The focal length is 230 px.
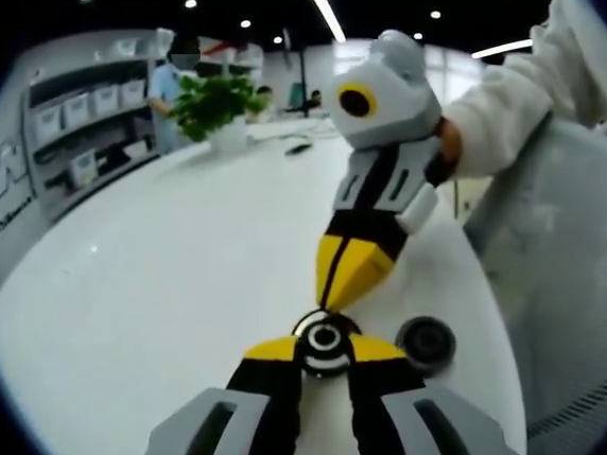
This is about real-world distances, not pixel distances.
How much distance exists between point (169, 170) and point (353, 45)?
5.07 m

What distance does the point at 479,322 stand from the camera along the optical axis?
12.8cm

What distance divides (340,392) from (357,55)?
5.43m

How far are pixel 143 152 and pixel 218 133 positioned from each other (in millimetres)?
2048

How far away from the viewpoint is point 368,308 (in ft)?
0.54

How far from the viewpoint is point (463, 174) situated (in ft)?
0.56

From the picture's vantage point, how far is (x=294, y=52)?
3831mm

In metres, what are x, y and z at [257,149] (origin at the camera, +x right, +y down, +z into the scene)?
(-0.160, -0.267, 0.728)

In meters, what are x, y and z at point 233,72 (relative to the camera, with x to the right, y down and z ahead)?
(-1.275, -2.724, 3.176)

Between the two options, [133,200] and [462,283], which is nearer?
[462,283]

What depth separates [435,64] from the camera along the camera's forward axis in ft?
10.88

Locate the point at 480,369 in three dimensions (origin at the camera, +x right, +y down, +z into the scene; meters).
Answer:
(0.120, 0.099, 0.096)

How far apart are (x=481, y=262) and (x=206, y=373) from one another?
11.83 inches

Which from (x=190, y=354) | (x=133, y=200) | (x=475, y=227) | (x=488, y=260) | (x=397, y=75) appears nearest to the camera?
(x=397, y=75)

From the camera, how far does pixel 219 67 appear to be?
8.993ft

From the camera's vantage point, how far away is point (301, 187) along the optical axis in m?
0.39

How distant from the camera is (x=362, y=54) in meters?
3.73

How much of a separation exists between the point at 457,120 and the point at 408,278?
154 mm

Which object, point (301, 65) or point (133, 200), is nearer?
point (133, 200)

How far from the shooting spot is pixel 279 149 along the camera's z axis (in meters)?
0.69

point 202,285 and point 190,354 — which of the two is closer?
point 190,354

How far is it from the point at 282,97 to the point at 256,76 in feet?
2.62

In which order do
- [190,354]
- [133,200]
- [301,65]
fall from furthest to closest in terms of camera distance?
[301,65] > [133,200] > [190,354]
